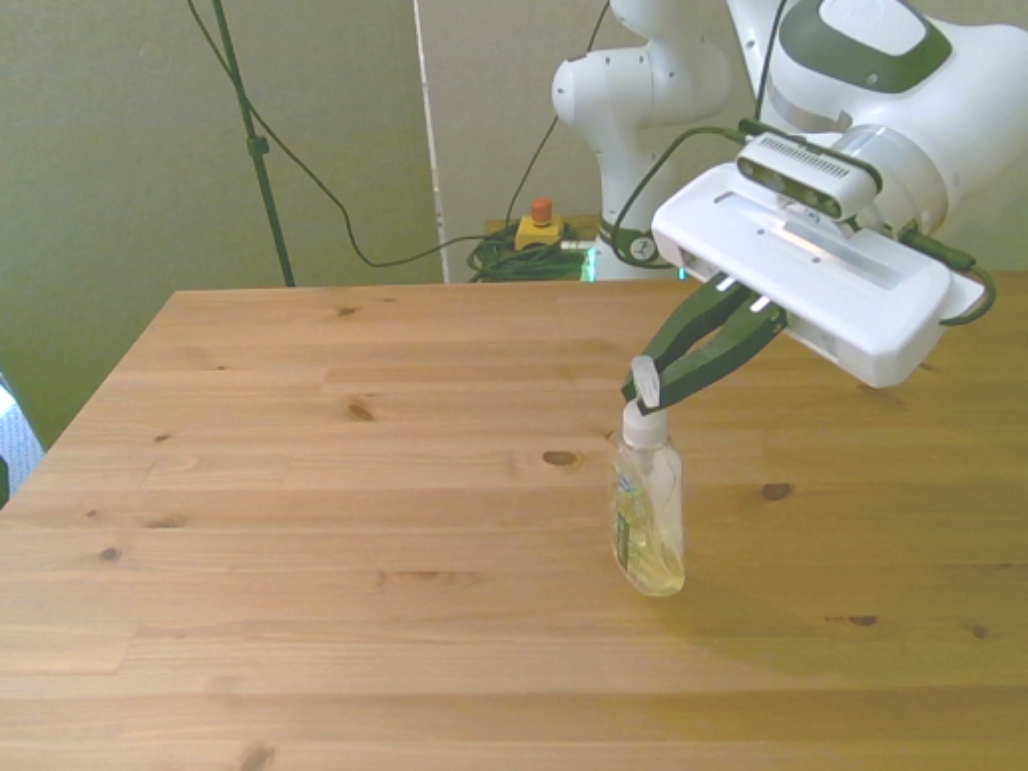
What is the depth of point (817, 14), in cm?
51.1
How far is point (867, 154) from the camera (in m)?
0.472
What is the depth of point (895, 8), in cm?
49.9
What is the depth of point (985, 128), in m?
0.473
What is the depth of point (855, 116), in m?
0.508
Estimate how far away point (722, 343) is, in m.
0.464
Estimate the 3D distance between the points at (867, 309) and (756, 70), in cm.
31.4
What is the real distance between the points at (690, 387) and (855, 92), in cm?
21.9
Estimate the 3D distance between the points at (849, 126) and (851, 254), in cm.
10.3
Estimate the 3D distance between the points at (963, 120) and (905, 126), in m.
0.033
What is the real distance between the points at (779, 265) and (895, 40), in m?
0.162
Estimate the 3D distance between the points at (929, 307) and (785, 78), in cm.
19.9
